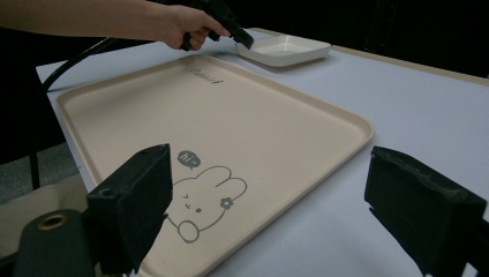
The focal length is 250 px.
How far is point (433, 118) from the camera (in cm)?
30.2
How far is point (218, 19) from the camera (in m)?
0.469
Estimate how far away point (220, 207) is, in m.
0.208
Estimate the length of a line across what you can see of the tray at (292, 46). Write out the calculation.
Physical size ≈ 17.2 cm
Edge pixels: (244, 56), (330, 44)
Apparent size = √((330 - 244)² + (56 - 44)²) = 87 px
